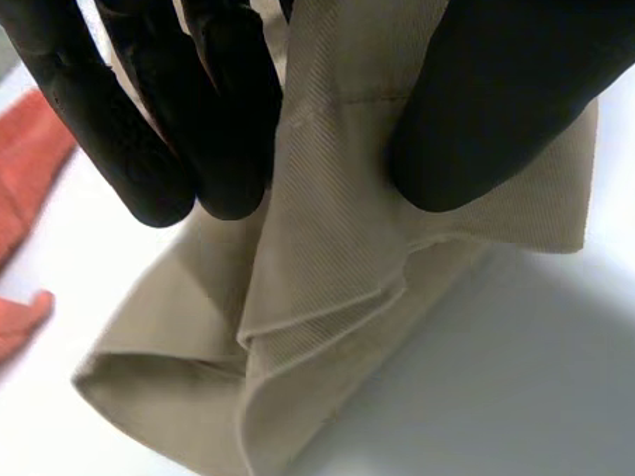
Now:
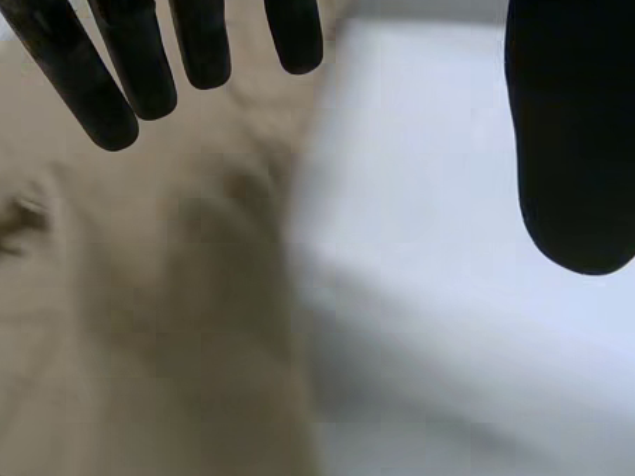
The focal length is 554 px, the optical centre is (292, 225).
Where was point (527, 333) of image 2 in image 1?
out of view
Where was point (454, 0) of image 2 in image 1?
out of view
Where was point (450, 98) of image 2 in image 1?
out of view
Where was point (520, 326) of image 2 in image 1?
out of view
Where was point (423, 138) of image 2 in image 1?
out of view
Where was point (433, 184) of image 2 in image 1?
out of view
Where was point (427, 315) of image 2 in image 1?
out of view
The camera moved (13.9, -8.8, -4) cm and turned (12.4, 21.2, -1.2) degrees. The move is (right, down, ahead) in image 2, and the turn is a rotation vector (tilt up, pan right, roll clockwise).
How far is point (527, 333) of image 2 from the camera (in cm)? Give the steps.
Match in image 1: out of view, so can't triangulate
Estimated depth: about 22.9 cm
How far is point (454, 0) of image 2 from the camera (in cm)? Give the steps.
Match in image 1: out of view, so can't triangulate
Estimated depth: about 38.8 cm
